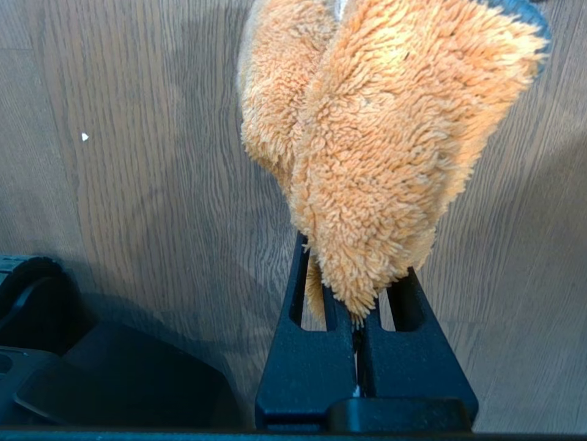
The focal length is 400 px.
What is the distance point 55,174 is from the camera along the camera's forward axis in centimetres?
43.9

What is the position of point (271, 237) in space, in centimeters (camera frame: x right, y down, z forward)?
(-2.7, 2.0, 45.9)

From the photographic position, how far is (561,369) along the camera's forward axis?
0.519 meters

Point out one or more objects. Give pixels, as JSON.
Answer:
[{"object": "orange-yellow microfibre cloth", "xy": [372, 153]}]

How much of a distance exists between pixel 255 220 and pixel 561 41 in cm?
35.5

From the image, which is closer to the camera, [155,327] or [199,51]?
[199,51]

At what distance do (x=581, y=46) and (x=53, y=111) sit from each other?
0.525m

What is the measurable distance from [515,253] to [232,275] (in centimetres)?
34.1

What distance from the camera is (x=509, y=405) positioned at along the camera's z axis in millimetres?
548

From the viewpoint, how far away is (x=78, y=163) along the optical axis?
0.431m

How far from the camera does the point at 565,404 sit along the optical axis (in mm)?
544

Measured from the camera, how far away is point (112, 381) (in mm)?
392

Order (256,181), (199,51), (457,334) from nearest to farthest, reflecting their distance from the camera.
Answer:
1. (199,51)
2. (256,181)
3. (457,334)

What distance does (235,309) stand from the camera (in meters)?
0.507

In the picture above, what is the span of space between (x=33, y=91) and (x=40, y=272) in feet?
0.641

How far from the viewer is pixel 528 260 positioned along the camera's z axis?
0.454 meters

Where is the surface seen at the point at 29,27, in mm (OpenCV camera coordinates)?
(-248, -181, 375)

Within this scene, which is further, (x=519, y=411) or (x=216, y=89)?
(x=519, y=411)
